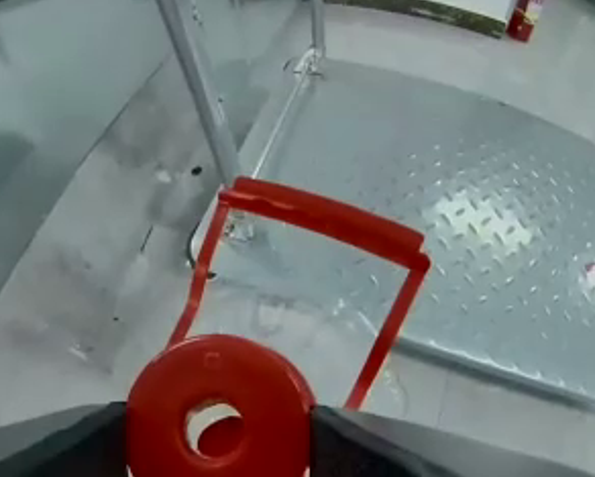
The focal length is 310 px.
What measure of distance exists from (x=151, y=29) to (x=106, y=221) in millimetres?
551

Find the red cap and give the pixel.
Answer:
(223, 431)

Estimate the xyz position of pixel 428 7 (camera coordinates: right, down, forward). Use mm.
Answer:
(641, -1047, 1240)

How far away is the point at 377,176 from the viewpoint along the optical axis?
56.4 cm

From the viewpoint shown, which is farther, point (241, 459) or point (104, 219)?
point (104, 219)

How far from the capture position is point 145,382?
83 millimetres

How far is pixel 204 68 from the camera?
9.54 inches

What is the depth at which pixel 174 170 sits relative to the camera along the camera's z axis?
0.699 m

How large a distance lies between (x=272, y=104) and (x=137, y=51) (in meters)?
0.357

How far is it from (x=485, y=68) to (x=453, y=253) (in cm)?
106.4

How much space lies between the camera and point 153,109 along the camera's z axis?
1.872 feet

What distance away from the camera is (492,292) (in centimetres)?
48.1

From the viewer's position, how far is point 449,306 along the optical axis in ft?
1.556

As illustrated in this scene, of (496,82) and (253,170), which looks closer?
(253,170)

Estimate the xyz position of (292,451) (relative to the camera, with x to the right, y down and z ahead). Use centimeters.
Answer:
(0.1, 6.3, 8.1)

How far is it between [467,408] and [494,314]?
0.526ft

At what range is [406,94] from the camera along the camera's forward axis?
67.1cm

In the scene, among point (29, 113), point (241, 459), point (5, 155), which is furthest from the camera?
point (29, 113)
